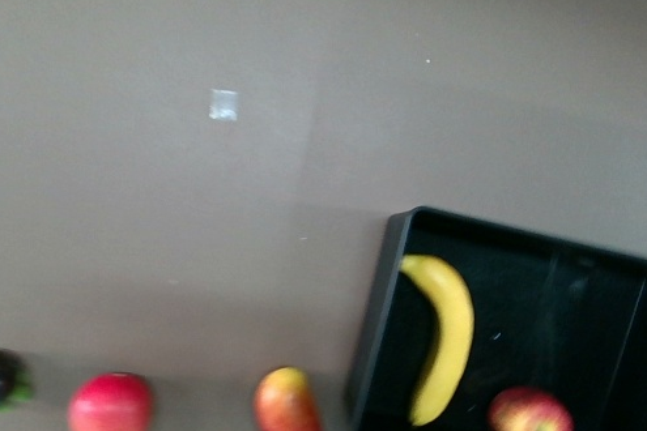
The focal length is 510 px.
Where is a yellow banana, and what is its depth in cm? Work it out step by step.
Position in the image: (431, 273)
Edges: (434, 256), (444, 408)
Apparent span = sqrt((444 - 434)^2 + (408 - 256)^2) = 152 px
True span: about 16.4 cm
Depth = focal length * true span / apparent span = 510 * 16.4 / 152 = 55.0 cm
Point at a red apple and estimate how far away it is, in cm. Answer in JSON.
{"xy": [531, 423], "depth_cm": 51.7}
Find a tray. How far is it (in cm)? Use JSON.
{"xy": [580, 321], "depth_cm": 56.7}
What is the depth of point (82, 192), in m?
0.527
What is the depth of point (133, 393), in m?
0.515
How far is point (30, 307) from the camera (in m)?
0.543
